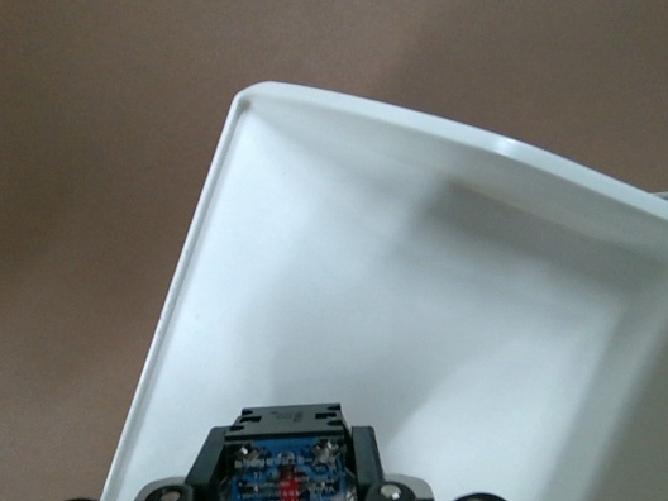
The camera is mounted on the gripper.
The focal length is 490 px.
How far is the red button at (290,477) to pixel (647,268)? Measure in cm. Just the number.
13.4
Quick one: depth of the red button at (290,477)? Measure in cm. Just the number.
13.2
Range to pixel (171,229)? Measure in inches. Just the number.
12.4
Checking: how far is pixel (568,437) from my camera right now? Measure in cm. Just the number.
17.7
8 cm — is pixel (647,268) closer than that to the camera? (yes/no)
no
